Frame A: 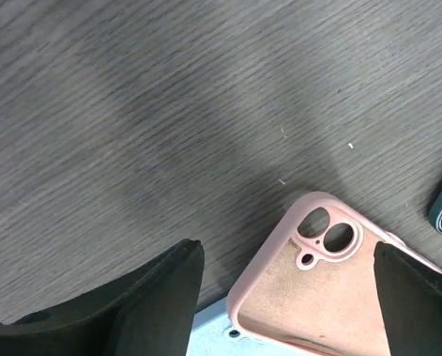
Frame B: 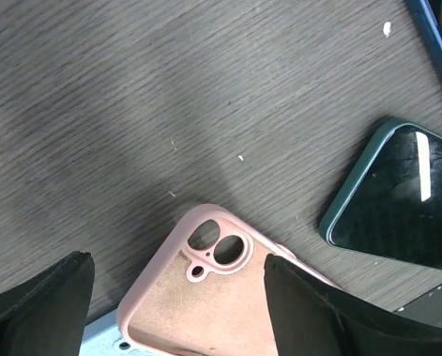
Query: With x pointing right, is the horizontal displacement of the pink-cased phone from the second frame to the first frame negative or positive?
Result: positive
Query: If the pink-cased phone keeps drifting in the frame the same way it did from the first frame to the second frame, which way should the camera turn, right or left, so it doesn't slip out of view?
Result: left
